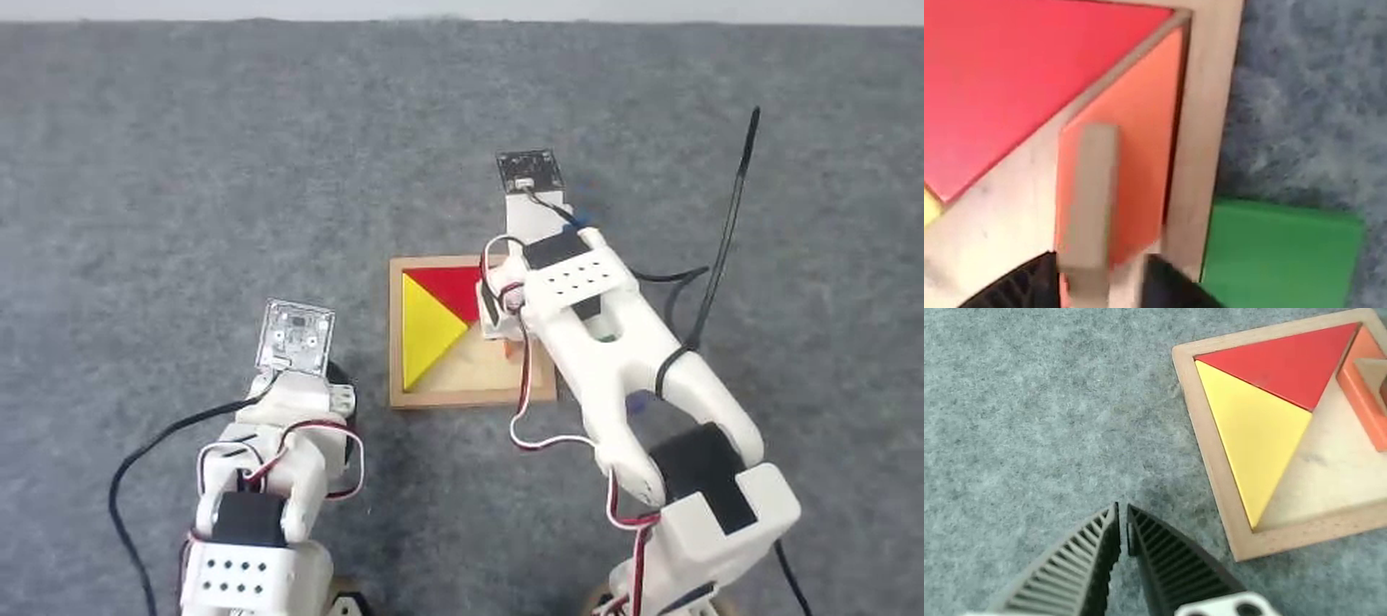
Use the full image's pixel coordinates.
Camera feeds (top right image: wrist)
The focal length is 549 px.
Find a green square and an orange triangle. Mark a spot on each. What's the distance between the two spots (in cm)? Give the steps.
Green square: pixel (1283, 274), depth ~ 12.9 cm
Orange triangle: pixel (1144, 126), depth ~ 12.3 cm
Offset in the image plane ~ 4.7 cm
Depth offset = 12.9 - 12.3 = 0.6 cm
Distance = sqrt(offset in the image plane**2 + depth offset**2) = sqrt(4.7**2 + 0.6**2) = 4.7 cm
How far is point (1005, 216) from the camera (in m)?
0.140
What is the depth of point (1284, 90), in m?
0.127
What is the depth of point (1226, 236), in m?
0.128
